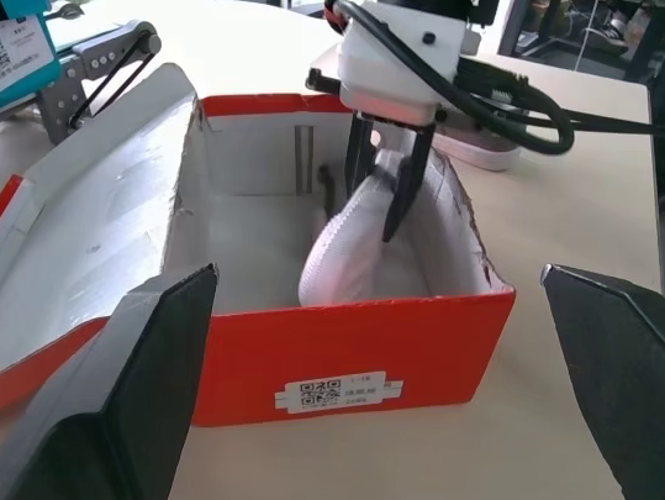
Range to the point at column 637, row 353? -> ~72mm
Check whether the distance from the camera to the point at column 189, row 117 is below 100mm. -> Nope
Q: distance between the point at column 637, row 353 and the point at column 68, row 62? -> ~456mm
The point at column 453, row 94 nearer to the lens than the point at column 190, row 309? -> Nope
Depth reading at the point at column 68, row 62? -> ~404mm
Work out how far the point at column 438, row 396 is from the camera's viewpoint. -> ~241mm
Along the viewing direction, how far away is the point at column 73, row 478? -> ~60mm
